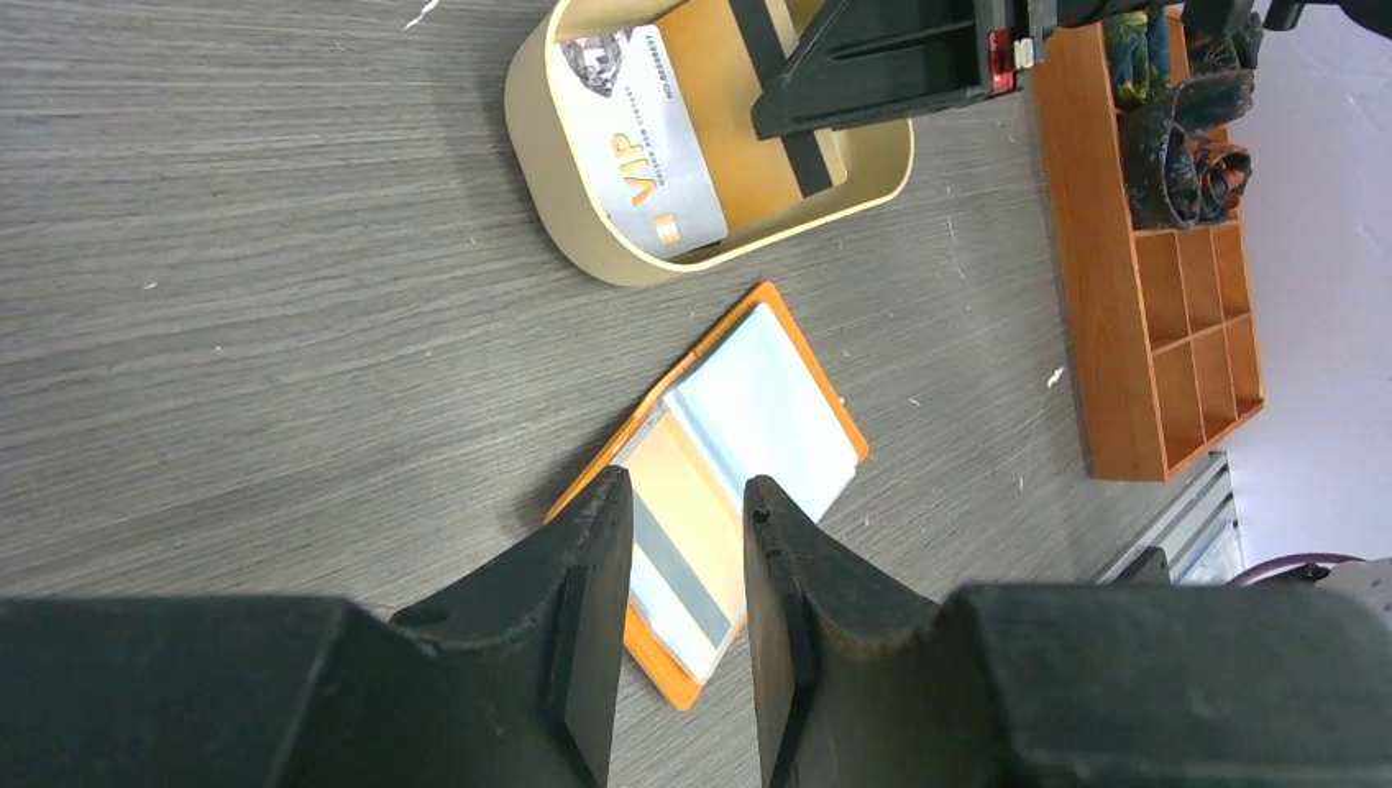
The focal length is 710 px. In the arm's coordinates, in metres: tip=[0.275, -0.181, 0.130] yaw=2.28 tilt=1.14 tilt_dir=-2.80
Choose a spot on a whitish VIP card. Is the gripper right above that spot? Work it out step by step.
Whitish VIP card: at (649, 148)
Going straight down, the gripper lands at: (478, 489)
Offset right in the image ≈ 0.056 m
Offset up in the image ≈ 0.133 m
Image right, in the arm's axes = (cos(yaw), sin(yaw)) = (cos(2.28), sin(2.28)) = (-0.651, 0.759)
Image up, in the arm's axes = (-sin(yaw), cos(yaw)) = (-0.759, -0.651)
Move = offset right * image right + offset up * image up = 0.056 * (-0.651, 0.759) + 0.133 * (-0.759, -0.651) = (-0.137, -0.044) m
Goal = tip + move = (0.275, -0.181) + (-0.137, -0.044) = (0.138, -0.225) m
Length of the move = sqrt((-0.137)^2 + (-0.044)^2) = 0.144 m
Lined up (within 0.02 m)? 0.144 >= 0.02, so no
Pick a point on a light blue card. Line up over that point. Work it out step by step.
Light blue card: at (772, 412)
Going straight down, the gripper lands at: (478, 489)
Offset right in the image ≈ 0.126 m
Offset up in the image ≈ 0.034 m
Image right, in the arm's axes = (cos(yaw), sin(yaw)) = (cos(2.28), sin(2.28)) = (-0.651, 0.759)
Image up, in the arm's axes = (-sin(yaw), cos(yaw)) = (-0.759, -0.651)
Move = offset right * image right + offset up * image up = 0.126 * (-0.651, 0.759) + 0.034 * (-0.759, -0.651) = (-0.108, 0.073) m
Goal = tip + move = (0.275, -0.181) + (-0.108, 0.073) = (0.167, -0.108) m
Length of the move = sqrt((-0.108)^2 + 0.073^2) = 0.130 m
Lined up before moving (within 0.02 m)? 0.130 >= 0.02, so no
